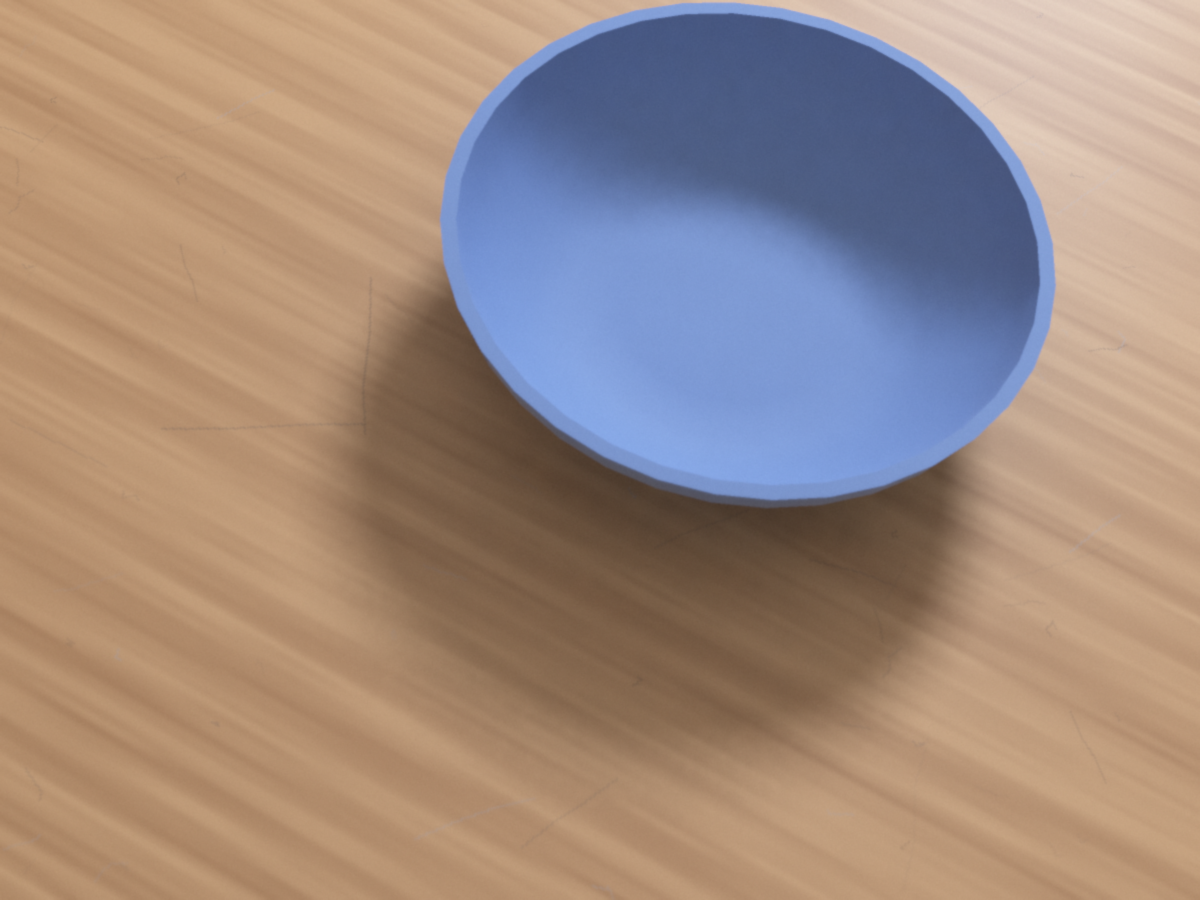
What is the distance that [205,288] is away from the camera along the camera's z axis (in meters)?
0.39

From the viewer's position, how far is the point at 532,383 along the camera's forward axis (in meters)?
0.37

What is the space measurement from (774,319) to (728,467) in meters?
0.04

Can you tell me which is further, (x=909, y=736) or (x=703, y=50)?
(x=703, y=50)

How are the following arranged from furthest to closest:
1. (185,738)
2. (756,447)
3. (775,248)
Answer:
(775,248)
(756,447)
(185,738)

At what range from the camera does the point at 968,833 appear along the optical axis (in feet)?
1.15

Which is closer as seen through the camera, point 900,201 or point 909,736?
point 909,736

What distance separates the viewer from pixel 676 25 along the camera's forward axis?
1.332 ft

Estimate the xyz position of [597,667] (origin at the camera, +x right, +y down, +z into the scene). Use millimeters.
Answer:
(0, 39, 359)

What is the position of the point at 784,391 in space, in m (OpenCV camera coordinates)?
(0.036, -0.011, 0.389)

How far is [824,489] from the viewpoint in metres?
0.35

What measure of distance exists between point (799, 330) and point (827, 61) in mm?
58

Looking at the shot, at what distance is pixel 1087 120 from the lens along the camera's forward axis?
1.441 ft

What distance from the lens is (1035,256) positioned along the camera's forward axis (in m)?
0.38

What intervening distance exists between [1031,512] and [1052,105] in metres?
0.10

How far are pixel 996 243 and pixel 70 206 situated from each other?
7.27 inches

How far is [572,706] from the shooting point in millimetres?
355
